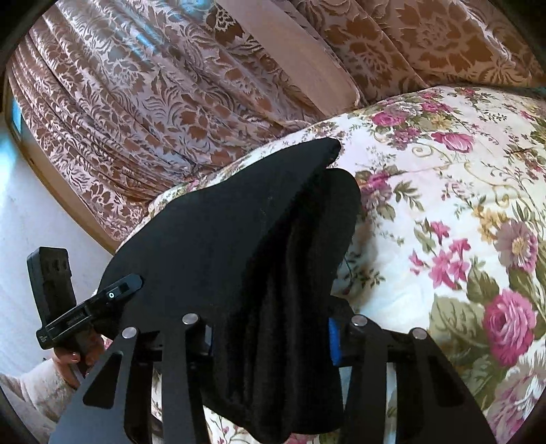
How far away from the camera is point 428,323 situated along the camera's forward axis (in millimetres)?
100

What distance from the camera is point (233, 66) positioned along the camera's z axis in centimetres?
34.3

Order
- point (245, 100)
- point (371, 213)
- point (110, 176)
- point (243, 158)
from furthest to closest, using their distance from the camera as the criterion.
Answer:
point (110, 176), point (243, 158), point (245, 100), point (371, 213)

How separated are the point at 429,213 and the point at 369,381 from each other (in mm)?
170

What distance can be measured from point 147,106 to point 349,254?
601 mm

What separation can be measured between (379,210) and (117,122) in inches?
28.34

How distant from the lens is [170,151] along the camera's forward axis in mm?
562

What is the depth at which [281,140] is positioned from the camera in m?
0.450

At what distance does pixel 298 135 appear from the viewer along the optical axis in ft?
1.381

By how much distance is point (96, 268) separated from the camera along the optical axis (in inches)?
51.92

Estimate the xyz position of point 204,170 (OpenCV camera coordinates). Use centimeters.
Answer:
(-21.7, -18.7, 62.7)

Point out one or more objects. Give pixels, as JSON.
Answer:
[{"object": "pants", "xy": [239, 246]}]

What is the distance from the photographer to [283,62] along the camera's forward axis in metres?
0.326

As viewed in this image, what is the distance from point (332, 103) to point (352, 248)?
1.176ft

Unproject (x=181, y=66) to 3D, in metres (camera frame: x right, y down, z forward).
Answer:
(-0.223, -0.395, 0.357)

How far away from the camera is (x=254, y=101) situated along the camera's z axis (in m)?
0.413

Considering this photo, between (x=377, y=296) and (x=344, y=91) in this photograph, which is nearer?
(x=377, y=296)

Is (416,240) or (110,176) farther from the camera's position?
(110,176)
